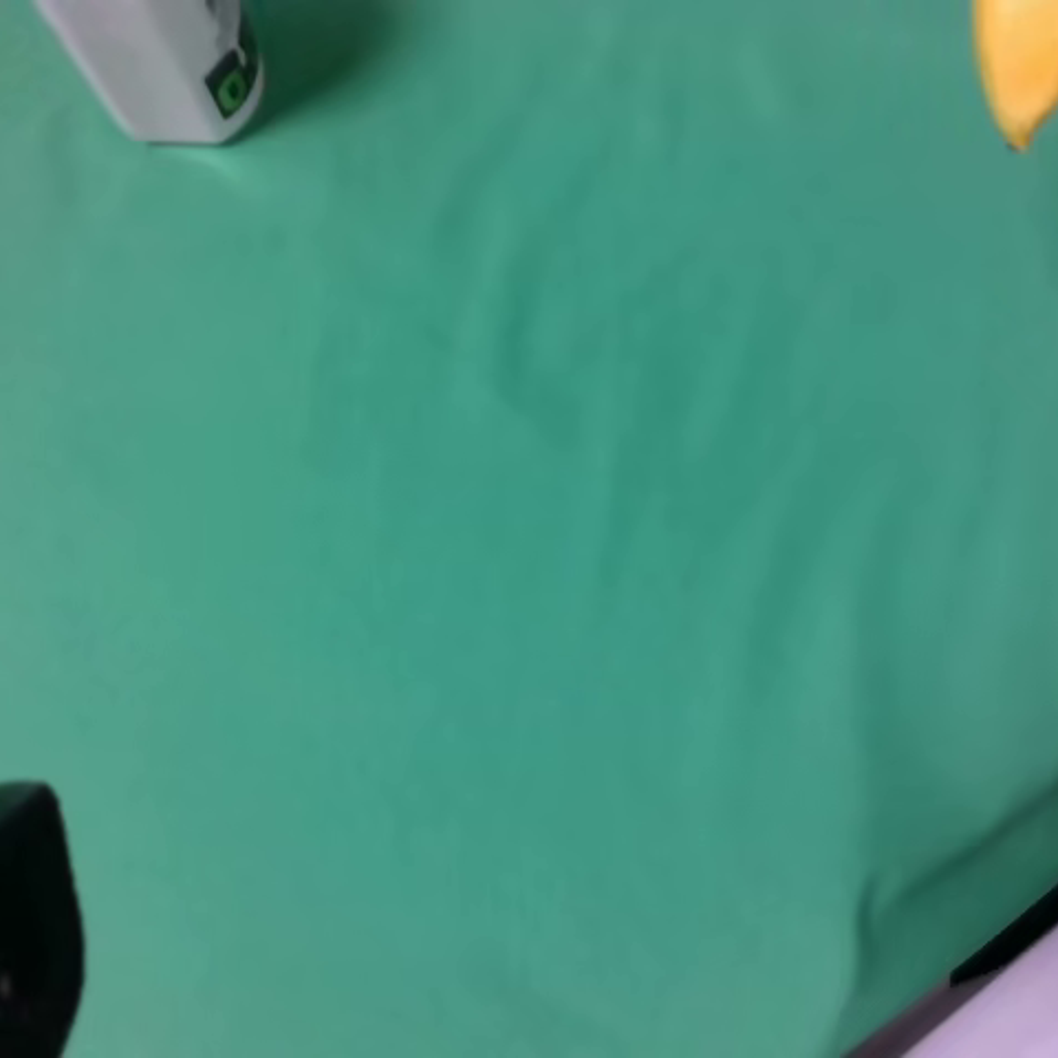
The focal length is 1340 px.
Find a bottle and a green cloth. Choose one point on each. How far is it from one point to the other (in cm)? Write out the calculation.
Bottle: at (173, 67), depth ≈ 45.2 cm
Green cloth: at (580, 534), depth ≈ 46.0 cm
Offset across the image ≈ 20.8 cm
Depth offset = 46.0 - 45.2 = 0.8 cm
Straight-line distance = sqrt(offset across the image^2 + depth offset^2) = sqrt(20.8^2 + 0.8^2) = 20.8 cm
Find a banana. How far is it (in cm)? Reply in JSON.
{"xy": [1034, 45], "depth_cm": 28.4}
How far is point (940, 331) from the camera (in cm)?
47.2
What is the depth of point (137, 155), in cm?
50.3
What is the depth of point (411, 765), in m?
0.447
